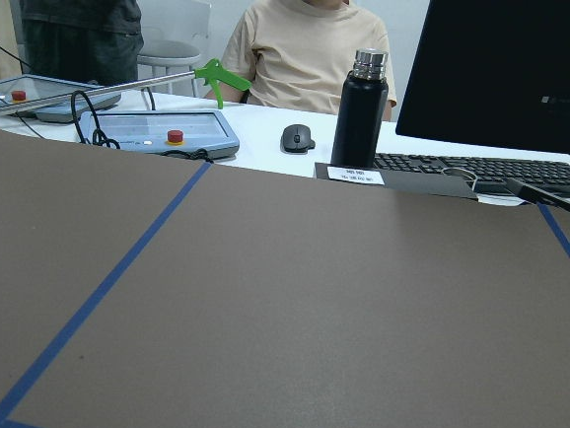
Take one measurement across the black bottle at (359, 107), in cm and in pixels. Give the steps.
True size ~ 6.6 cm
Edge pixels: (340, 104), (382, 112)
Size in the image = sqrt((382 - 340)**2 + (112 - 104)**2) = 43 px
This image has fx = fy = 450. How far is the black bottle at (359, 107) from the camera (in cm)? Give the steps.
Distance = focal length * true size / size in the image = 450 * 6.6 / 43 = 69.1 cm
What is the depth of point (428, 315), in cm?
35.6
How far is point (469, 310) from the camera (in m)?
0.36
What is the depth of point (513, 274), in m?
0.41
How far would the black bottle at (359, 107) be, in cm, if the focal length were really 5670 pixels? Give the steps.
Distance = focal length * true size / size in the image = 5670 * 6.6 / 43 = 870.3 cm
